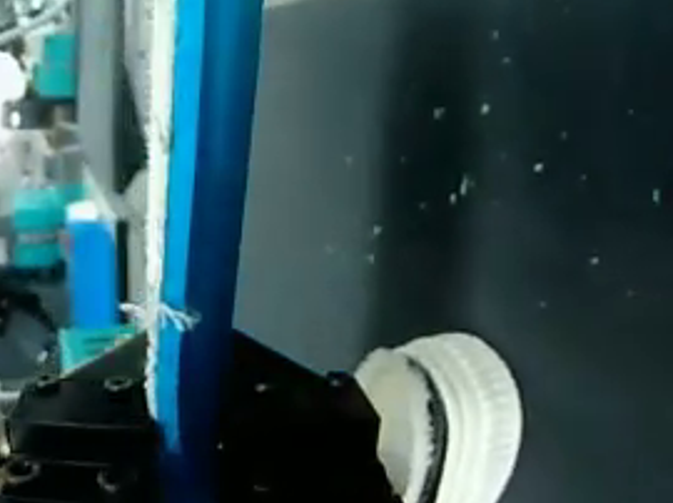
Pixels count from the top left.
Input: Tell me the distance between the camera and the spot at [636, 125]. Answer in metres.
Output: 0.160
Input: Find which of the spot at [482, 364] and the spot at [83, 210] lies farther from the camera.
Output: spot at [83, 210]
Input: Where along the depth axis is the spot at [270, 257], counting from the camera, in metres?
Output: 0.428
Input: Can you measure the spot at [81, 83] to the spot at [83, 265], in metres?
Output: 1.075
